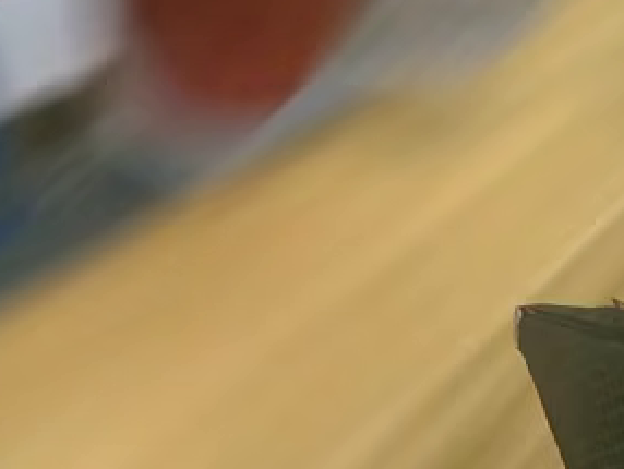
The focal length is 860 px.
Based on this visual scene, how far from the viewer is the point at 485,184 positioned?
0.344m

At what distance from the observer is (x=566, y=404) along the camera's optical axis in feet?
0.336

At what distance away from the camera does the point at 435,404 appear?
265 millimetres

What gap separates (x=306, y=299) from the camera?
0.280m

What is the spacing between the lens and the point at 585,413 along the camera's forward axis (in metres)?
0.097

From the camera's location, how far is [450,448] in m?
0.256

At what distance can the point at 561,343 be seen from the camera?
10.3 centimetres

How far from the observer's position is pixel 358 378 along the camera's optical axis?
0.866 feet

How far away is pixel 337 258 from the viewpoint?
0.973 feet

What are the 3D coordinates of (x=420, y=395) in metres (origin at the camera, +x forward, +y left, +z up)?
(0.266, -0.032, -0.049)

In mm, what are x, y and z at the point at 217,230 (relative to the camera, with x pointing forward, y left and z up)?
(289, 33, 1)
